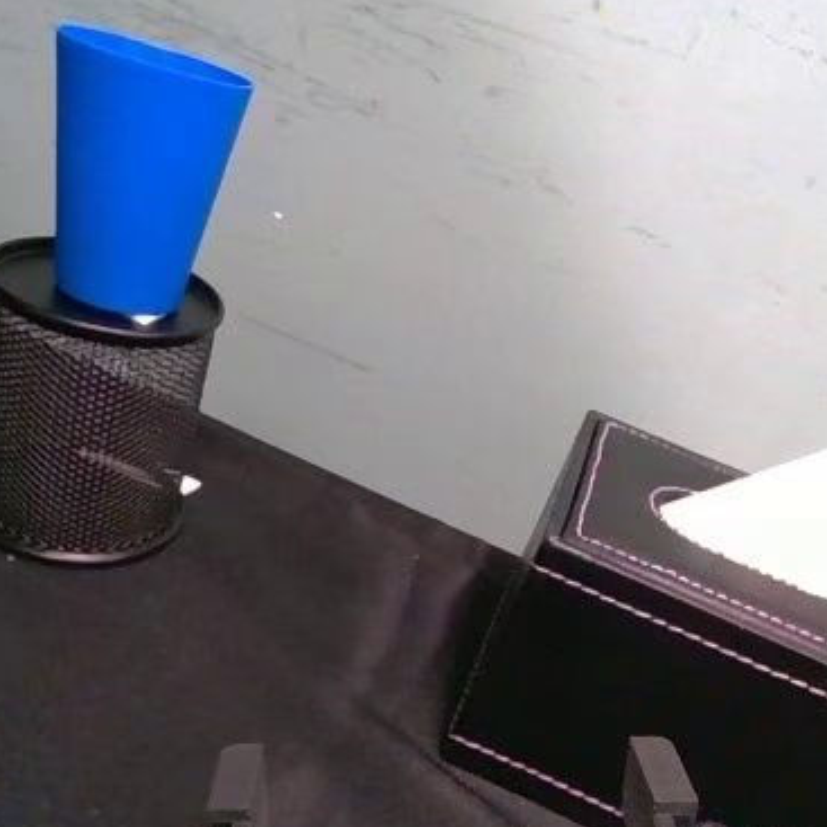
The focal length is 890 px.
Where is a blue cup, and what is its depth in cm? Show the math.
Pixel: (149, 116)
Opposite edges: (58, 153), (212, 204)
Apparent size = sqrt((212 - 58)^2 + (204 - 153)^2) = 162 px
True size ≈ 5.0 cm
Distance from the camera = focal length * true size / apparent size = 890 * 5.0 / 162 = 27.5 cm
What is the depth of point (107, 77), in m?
0.261
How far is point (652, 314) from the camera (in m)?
0.624
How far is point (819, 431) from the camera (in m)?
0.614
